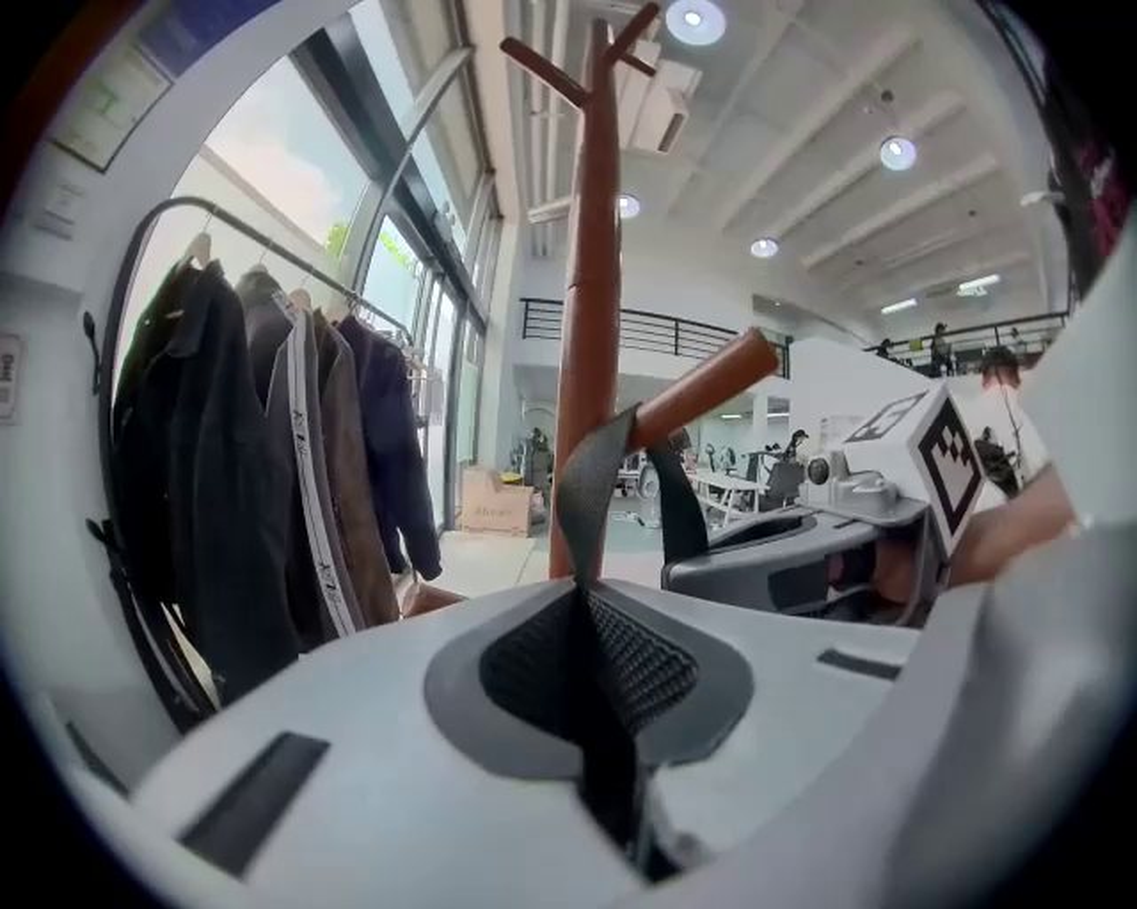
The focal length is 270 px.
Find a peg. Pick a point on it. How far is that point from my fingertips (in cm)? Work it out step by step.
Where the fingertips would meet: at (589, 574), depth ≈ 11.0 cm
Peg: at (711, 382), depth ≈ 9.2 cm
Forward = object depth - fingertip depth = 9.2 - 11.0 = -1.8 cm
Right of the fingertips ≈ 4.4 cm
Down from the fingertips ≈ -7.9 cm
Straight-line distance = √(forward² + right² + down²) = √((-1.8)² + 4.4² + (-7.9)²) = 9.2 cm
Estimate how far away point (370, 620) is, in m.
0.46
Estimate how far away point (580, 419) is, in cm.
14.4
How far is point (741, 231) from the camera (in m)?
4.27
